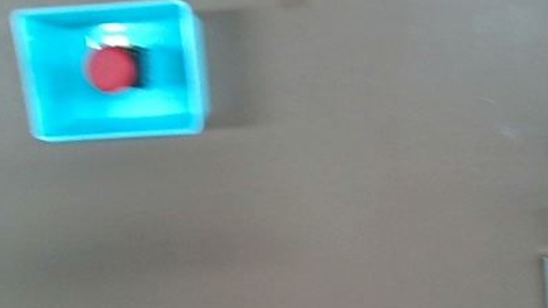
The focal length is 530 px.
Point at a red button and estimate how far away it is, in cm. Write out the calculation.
Location: (113, 74)
Endpoints: (88, 77), (134, 60)
Size in pixels = √((134 - 88)² + (77 - 60)²) = 49 px
Physical size ≈ 4.0 cm
Depth = focal length · physical size / size in pixels = 530 · 4.0 / 49 = 43.3 cm
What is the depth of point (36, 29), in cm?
45.0
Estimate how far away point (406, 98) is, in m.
0.50
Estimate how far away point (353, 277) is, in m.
0.55
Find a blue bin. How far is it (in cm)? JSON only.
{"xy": [56, 37], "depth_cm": 48.1}
